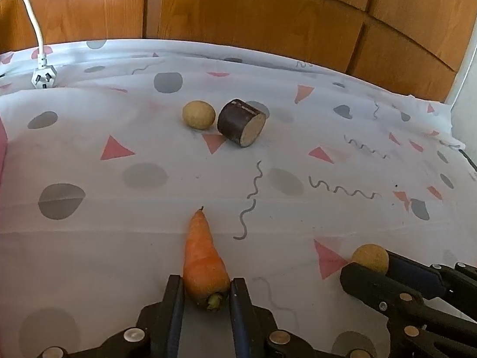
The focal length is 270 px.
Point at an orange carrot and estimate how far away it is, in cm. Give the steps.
Pixel: (205, 277)
Endpoints: (183, 267), (218, 255)
Span in the image = √((218 - 183)² + (267 - 255)²) = 37 px
True span ≈ 1.7 cm
Depth = focal length × true span / span in the image = 270 × 1.7 / 37 = 12.4 cm
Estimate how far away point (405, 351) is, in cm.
6.5
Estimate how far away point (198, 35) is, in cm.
35.8
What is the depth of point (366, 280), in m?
0.12
